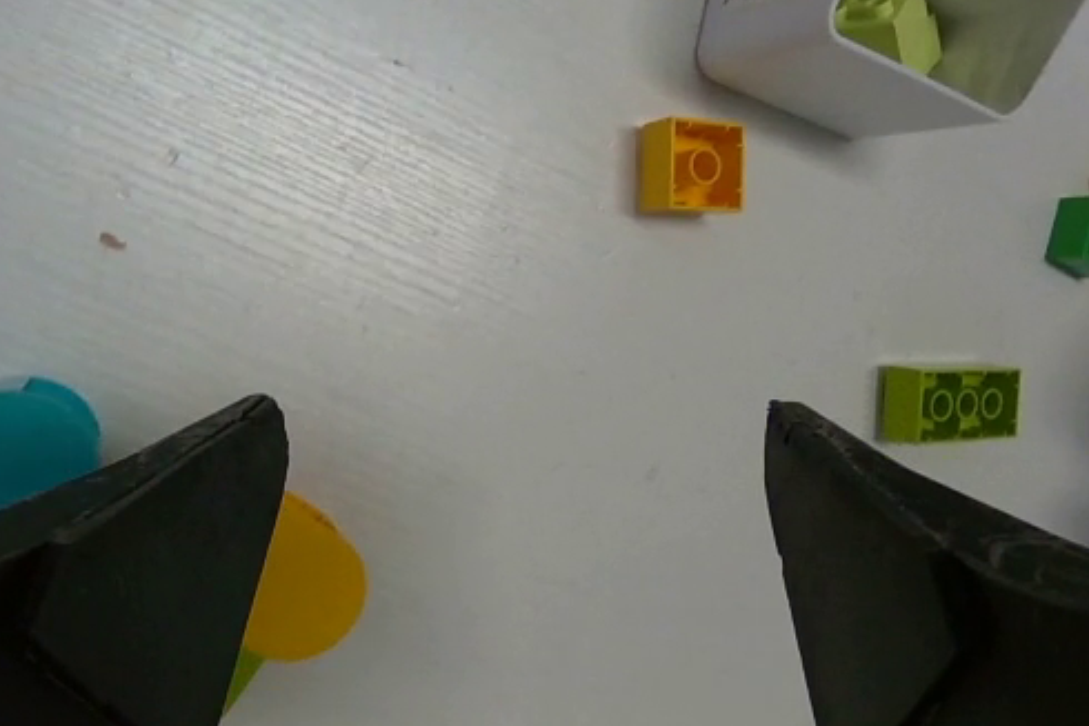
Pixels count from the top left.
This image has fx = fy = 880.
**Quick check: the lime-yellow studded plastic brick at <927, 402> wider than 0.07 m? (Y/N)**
N

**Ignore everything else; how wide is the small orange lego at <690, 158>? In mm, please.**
37

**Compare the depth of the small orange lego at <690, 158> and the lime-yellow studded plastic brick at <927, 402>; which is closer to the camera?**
small orange lego

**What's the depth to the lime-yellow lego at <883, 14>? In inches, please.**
11.8

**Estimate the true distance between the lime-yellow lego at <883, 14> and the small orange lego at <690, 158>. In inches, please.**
3.3

